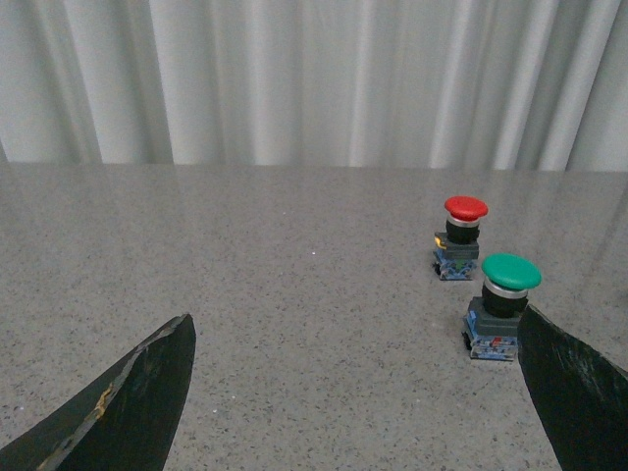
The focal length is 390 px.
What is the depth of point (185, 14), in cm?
56.6
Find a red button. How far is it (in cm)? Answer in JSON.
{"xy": [465, 208], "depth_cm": 34.9}
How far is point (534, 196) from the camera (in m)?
0.56
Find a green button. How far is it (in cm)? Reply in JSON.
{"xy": [508, 270], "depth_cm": 26.1}
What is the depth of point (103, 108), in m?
0.62
